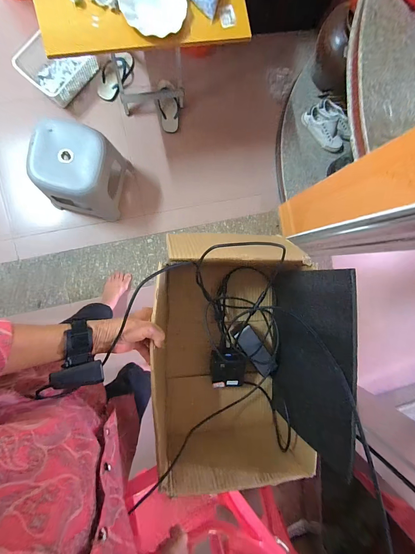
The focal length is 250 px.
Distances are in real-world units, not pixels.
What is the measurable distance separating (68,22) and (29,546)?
1056 millimetres

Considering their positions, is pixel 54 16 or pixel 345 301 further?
pixel 54 16

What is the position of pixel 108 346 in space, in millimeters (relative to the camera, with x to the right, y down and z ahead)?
(-159, 112, 401)

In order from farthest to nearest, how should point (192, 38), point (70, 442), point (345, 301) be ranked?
1. point (192, 38)
2. point (345, 301)
3. point (70, 442)

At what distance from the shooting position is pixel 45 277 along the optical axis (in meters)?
1.197

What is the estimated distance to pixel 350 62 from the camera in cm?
76.8

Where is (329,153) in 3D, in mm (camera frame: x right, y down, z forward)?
(626, -631, 1278)

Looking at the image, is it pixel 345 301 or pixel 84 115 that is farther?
pixel 84 115

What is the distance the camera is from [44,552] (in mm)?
155

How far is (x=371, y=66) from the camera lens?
0.739 meters

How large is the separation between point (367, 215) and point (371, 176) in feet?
0.379

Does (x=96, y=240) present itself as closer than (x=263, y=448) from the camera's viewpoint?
No

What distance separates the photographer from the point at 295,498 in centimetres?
138.3

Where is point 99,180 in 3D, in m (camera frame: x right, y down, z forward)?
(-0.418, -0.372, 0.962)

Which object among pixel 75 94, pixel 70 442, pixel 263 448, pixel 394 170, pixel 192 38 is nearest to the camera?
pixel 70 442

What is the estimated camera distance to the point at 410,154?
60.8 centimetres

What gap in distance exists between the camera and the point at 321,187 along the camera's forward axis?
0.918 meters

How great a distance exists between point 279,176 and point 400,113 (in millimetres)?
574

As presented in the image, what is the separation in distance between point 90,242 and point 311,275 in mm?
1242

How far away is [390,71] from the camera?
74.8 centimetres

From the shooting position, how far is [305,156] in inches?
50.59

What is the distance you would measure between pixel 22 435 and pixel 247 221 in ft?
4.060

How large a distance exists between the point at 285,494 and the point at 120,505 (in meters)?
1.549
